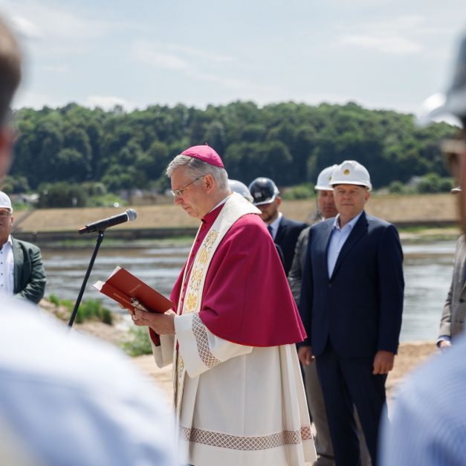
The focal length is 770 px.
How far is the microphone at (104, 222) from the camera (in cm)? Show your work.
Opposite edges: (79, 233), (136, 212)
Actual size across the view ≈ 39.6 cm
Size in pixels = √((136 − 79)² + (233 − 212)²) = 61 px
Distance from the camera = focal length × actual size ÷ size in pixels = 770 × 39.6 ÷ 61 = 499.9 cm
